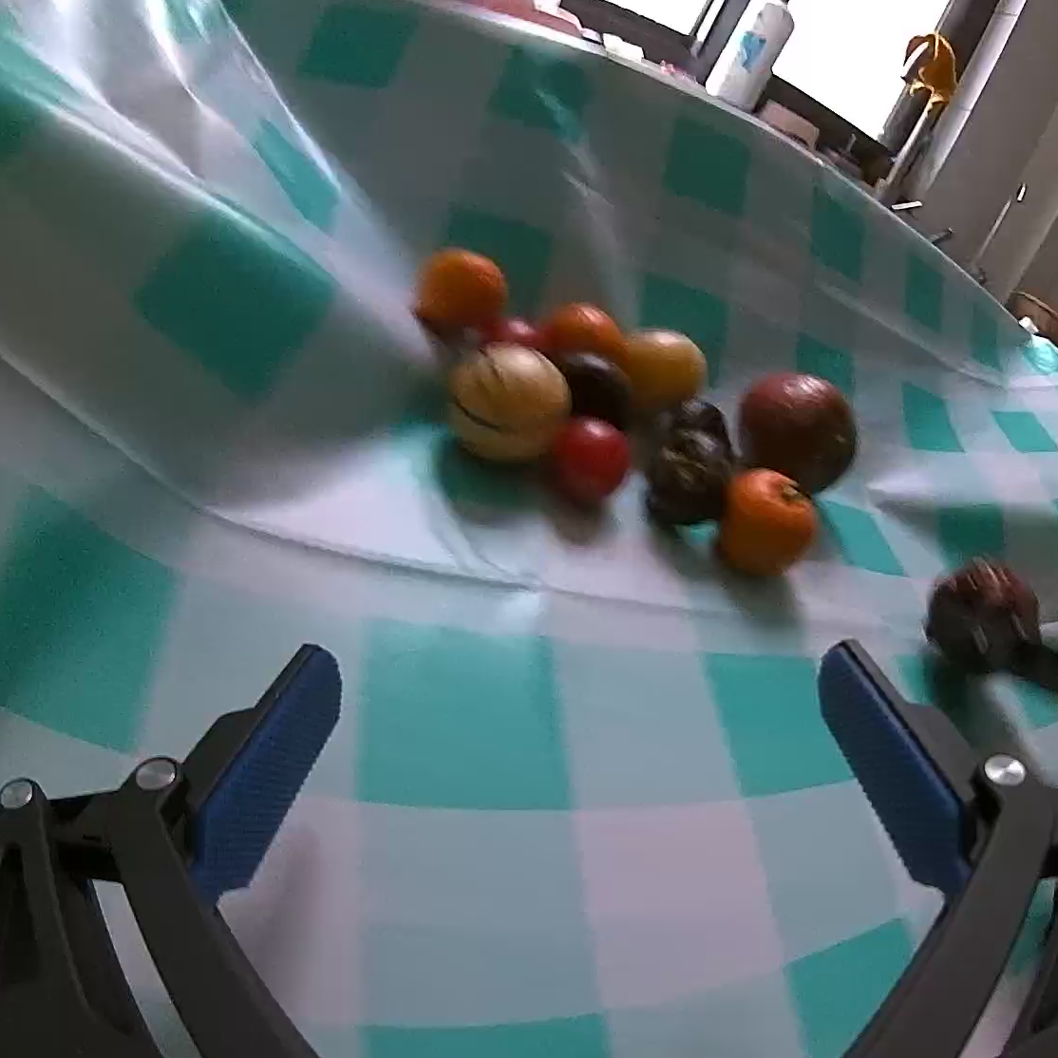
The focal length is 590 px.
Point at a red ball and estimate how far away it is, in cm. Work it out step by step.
Position in the image: (592, 455)
Edges: (566, 495), (609, 425)
Span in pixels = √((609 - 566)² + (495 - 425)²) = 82 px
Actual span ≈ 3.3 cm
Depth = focal length × actual span / span in pixels = 590 × 3.3 / 82 = 23.7 cm
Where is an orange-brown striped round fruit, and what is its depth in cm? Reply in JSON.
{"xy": [460, 292], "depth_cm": 23.6}
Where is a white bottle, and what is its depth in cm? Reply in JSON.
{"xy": [765, 26], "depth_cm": 72.6}
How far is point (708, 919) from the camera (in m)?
0.125
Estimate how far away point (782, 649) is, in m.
0.218
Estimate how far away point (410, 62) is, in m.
0.247
